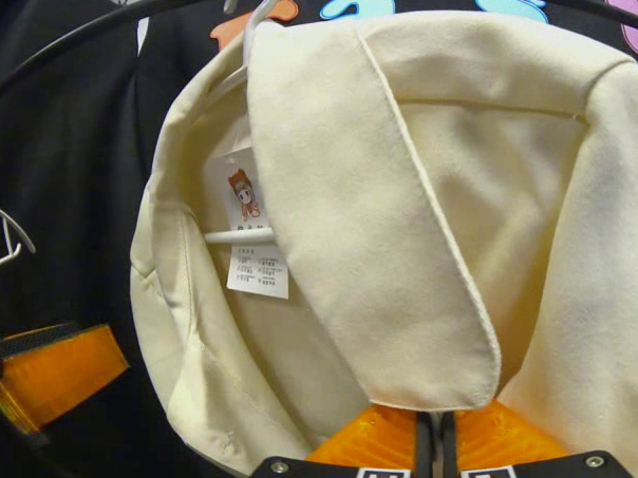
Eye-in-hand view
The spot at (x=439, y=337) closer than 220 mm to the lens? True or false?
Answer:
true
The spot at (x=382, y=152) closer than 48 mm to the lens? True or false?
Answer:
false
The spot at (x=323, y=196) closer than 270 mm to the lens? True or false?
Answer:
true
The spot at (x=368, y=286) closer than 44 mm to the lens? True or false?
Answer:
false
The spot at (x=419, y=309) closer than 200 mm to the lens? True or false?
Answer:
true
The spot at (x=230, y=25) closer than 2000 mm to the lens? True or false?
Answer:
true
